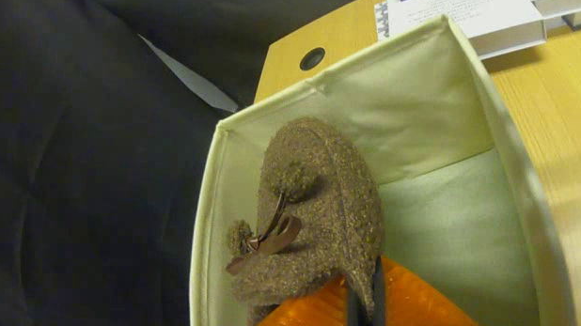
the camera and the brown felt shoe at pixel 311,215 less than 70 millimetres apart? (yes/no)
no
How far is the brown felt shoe at pixel 311,215 located from the point at 278,101? No need to be exact. Tell me briefly.
Estimated: 109 millimetres.
Is it the case that the point at 204,192 lies farther from the camera than the point at 407,153? (yes/no)
no
Say the depth of the point at 161,102. No need to be exact. Tell me briefly.
Looks like 804 millimetres.
Tell me if the point at 326,257 is nearer to the camera than 58 millimetres. (yes/no)
no
depth from camera for the point at 278,101
No need to be exact. Tell me briefly.
Around 215 millimetres.
Of the point at 556,59 and the point at 417,45, which is a longer way from the camera? Tell me briefly.
Probably the point at 556,59.
Estimate the true distance between the point at 417,45 and the point at 407,153. No need to be exact. Tell me briefly.
Just about 120 millimetres.
